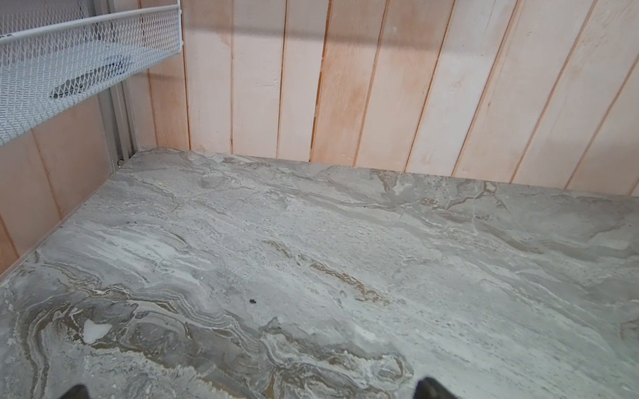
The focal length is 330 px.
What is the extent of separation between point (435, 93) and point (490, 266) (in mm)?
217

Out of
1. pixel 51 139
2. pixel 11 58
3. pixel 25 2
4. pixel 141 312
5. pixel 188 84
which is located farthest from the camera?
pixel 188 84

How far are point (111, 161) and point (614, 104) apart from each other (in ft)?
2.072

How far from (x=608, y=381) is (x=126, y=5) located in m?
0.572

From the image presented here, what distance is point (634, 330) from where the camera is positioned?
308 millimetres

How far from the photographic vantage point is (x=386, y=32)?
0.423m

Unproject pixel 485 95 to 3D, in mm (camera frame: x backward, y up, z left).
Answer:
(-463, 121, -200)

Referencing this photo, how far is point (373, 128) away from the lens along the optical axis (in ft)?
1.556

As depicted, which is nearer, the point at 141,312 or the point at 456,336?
the point at 141,312

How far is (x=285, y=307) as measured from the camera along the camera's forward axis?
261 mm

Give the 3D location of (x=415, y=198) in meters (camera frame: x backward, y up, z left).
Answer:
(-0.433, 0.000, -0.112)

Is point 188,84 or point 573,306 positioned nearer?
point 573,306

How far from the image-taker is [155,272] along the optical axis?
26.4 centimetres

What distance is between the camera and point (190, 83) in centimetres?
43.4

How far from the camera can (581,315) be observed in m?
0.313

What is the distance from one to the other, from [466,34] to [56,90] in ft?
1.415

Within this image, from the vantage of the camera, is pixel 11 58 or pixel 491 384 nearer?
pixel 11 58

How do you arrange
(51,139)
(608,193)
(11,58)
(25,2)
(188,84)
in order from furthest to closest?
1. (608,193)
2. (188,84)
3. (51,139)
4. (25,2)
5. (11,58)

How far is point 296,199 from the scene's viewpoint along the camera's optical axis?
1.291ft

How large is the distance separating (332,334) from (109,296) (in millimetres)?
179

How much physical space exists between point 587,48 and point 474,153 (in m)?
0.148

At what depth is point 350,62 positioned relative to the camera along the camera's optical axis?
1.426 ft

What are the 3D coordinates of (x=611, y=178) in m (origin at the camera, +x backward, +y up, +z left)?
(-0.523, 0.025, -0.377)
